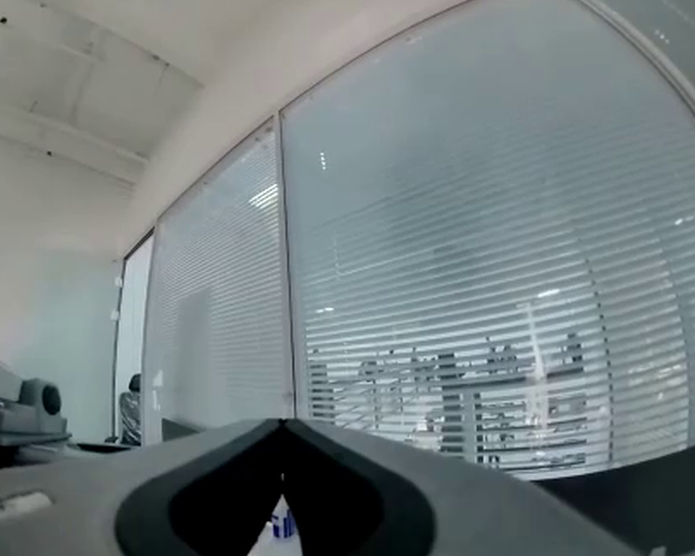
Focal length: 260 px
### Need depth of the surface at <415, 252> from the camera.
60.8 centimeters

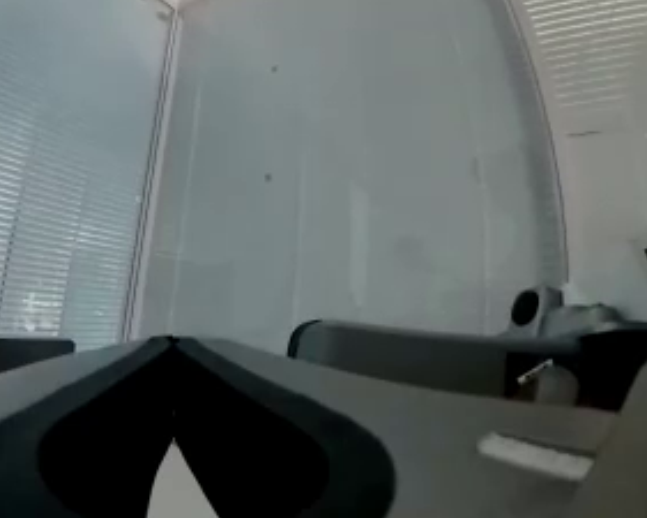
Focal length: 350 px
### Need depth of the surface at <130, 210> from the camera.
96.2 centimeters

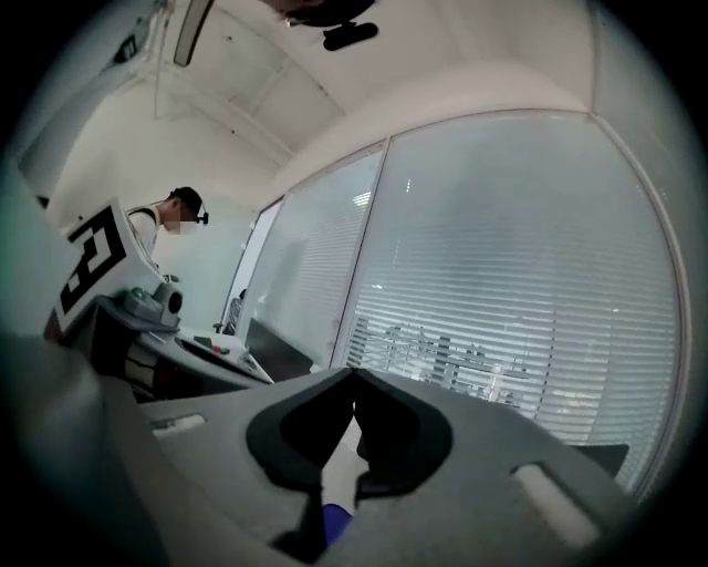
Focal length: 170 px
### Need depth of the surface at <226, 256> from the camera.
182.0 centimeters

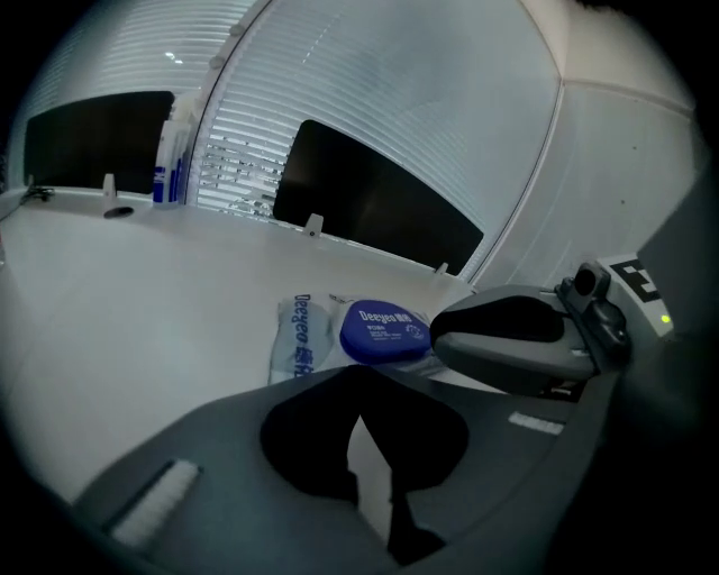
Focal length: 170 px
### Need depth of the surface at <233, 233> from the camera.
26.4 centimeters

